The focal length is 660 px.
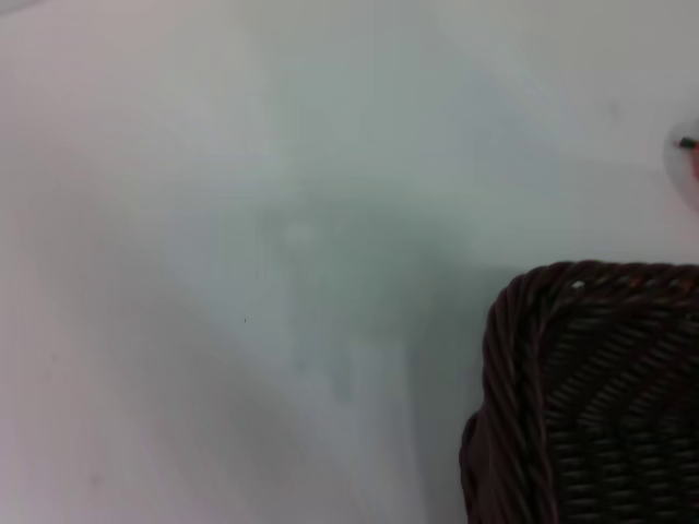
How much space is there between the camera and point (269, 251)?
1.147 ft

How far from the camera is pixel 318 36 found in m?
0.392

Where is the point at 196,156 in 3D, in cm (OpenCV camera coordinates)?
(-7.7, -5.7, 35.2)

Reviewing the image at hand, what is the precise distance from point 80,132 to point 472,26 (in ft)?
0.789

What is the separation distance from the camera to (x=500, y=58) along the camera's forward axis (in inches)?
16.15

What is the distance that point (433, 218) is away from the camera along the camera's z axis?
364 mm

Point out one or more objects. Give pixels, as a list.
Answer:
- basket (590,404)

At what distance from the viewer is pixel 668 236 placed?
0.395 meters

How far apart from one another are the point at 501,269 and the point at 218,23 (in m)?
0.212

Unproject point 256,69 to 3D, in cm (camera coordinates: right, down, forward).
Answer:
(-4.8, -10.9, 37.3)

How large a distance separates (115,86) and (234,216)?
94 millimetres

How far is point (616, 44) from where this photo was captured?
0.431 meters

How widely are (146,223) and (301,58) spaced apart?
5.13 inches

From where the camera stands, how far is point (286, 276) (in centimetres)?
34.8

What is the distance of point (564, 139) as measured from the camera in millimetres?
401
